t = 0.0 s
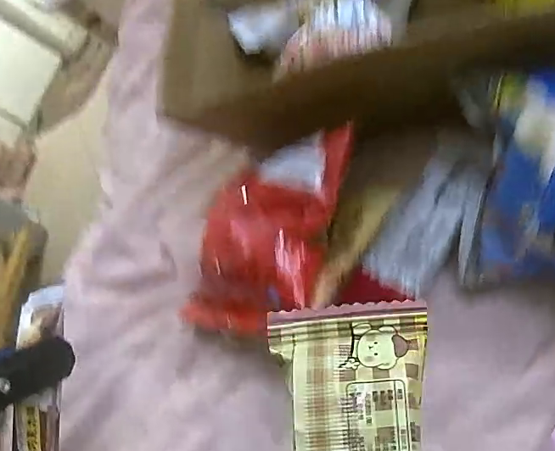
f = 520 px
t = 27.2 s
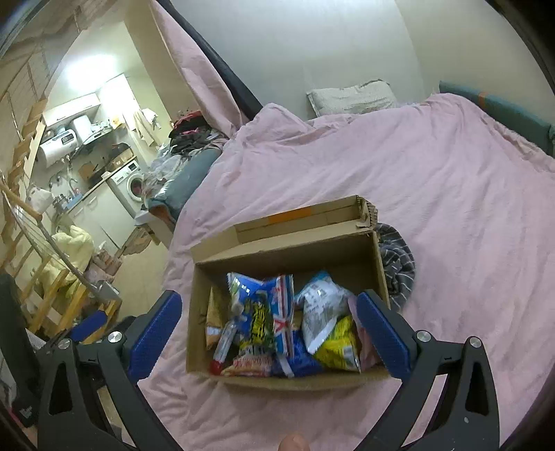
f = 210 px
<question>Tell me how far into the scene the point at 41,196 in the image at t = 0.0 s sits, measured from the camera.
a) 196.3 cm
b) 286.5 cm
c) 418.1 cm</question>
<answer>a</answer>
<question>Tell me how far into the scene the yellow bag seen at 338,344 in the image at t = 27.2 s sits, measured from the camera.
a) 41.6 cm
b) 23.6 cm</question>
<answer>b</answer>
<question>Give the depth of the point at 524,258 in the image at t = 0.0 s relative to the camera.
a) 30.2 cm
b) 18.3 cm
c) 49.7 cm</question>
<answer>b</answer>
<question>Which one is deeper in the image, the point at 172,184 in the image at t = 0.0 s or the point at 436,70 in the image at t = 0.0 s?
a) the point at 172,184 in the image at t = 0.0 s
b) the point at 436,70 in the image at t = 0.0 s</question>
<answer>a</answer>
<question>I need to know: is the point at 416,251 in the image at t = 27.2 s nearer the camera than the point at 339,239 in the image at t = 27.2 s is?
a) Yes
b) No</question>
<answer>b</answer>
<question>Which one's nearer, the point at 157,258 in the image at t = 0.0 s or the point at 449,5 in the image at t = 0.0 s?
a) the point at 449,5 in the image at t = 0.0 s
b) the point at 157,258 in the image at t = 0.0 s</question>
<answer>a</answer>
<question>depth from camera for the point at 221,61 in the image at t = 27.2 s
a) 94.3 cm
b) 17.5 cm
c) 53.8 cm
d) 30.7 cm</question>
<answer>a</answer>
